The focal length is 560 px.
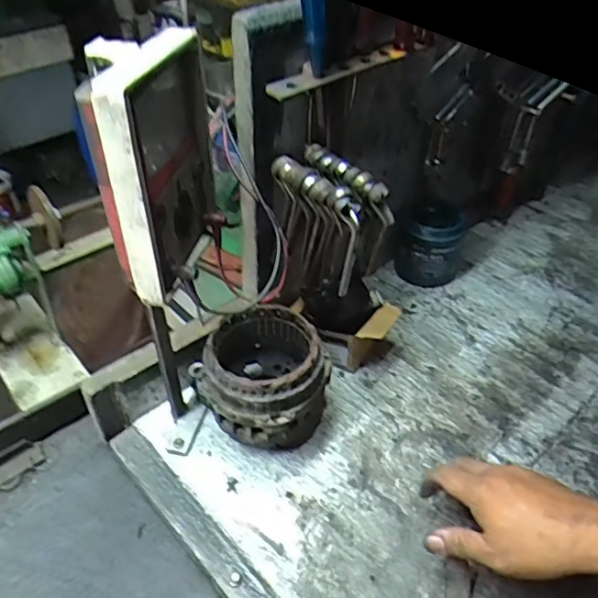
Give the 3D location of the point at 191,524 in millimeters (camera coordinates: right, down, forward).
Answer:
(-110, 230, 571)

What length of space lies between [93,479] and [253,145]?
1.366 ft

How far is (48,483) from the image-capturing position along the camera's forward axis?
2.095 ft

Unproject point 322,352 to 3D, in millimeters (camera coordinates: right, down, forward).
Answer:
(25, 58, 607)

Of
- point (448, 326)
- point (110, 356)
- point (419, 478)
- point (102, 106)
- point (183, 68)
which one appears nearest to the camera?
point (102, 106)

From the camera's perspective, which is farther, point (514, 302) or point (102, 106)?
point (514, 302)

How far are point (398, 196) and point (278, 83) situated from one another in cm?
30.9

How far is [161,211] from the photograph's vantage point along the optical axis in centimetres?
42.0

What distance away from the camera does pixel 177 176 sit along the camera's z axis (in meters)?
0.442

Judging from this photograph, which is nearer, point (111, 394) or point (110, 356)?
point (111, 394)

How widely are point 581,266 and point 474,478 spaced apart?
20.07 inches

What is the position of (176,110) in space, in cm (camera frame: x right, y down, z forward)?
(-9.4, -14.5, 43.1)

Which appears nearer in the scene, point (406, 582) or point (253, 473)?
point (406, 582)

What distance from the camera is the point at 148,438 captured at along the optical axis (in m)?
0.645

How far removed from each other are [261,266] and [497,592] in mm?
404

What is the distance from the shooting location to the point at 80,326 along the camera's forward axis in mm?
1704

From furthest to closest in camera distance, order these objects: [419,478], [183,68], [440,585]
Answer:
[419,478] > [440,585] > [183,68]

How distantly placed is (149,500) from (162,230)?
331 millimetres

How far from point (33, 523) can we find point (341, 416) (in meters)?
0.358

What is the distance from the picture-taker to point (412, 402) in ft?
2.238

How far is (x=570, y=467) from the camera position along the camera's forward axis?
617 millimetres

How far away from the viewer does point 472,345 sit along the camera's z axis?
29.62 inches

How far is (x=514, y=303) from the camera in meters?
0.822
